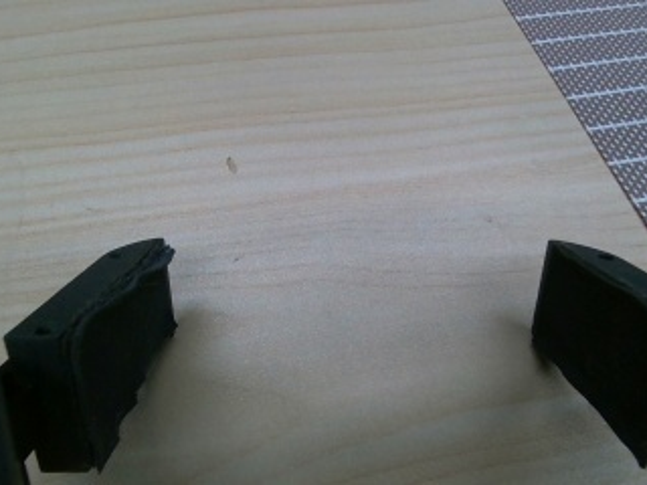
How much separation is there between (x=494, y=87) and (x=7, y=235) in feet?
0.469

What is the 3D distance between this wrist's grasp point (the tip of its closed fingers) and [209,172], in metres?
0.048

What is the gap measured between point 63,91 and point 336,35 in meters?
0.088

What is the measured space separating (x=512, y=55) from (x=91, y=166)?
133mm

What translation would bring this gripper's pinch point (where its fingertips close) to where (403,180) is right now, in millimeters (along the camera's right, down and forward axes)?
(13, -24, 5)

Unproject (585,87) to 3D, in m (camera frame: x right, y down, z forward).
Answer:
(0.081, -0.048, 0.136)

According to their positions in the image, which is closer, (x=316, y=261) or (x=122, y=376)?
(x=122, y=376)

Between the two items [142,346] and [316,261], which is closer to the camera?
[142,346]

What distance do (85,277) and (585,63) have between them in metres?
0.155

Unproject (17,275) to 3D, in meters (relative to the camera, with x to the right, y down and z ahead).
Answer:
(-0.074, 0.008, 0.104)

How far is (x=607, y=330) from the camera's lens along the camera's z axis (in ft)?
0.234

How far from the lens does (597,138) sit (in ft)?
0.414

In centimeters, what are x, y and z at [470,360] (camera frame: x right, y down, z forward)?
(3.2, 2.6, 9.6)

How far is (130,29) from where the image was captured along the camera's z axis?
0.147 metres

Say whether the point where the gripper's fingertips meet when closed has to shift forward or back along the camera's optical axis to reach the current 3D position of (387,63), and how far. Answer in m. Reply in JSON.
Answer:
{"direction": "forward", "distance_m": 0.026}

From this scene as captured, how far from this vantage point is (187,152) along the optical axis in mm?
122

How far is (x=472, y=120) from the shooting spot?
129 mm

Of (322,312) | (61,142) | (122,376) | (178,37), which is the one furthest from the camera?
(178,37)

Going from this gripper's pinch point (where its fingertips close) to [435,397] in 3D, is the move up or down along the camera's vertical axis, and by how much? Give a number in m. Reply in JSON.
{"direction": "down", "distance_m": 0.025}

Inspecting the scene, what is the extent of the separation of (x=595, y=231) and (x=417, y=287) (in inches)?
1.95

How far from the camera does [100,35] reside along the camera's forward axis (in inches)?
5.75

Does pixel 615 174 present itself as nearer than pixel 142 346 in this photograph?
No

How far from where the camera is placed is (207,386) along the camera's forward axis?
93 mm

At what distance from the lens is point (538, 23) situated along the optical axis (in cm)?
15.1

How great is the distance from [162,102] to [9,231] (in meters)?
0.055

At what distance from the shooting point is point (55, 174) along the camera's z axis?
0.118 m

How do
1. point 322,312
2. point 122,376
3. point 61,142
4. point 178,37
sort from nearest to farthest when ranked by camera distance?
point 122,376 → point 322,312 → point 61,142 → point 178,37
